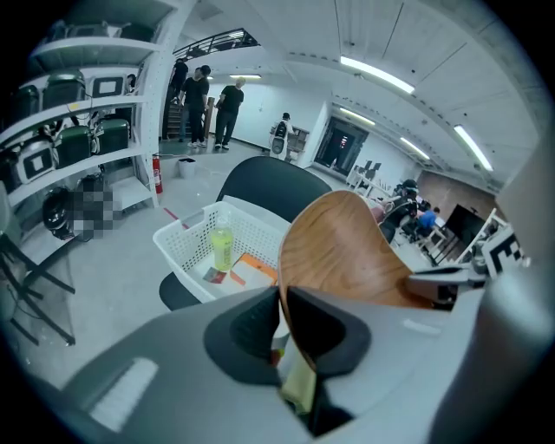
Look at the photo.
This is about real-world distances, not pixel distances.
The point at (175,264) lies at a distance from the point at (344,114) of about 615.6 cm.
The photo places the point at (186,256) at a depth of 34.8 cm.
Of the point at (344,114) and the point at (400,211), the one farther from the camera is the point at (344,114).
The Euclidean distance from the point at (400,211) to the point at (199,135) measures 374.2 cm.
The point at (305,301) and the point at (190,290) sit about 41.4 cm from each other.
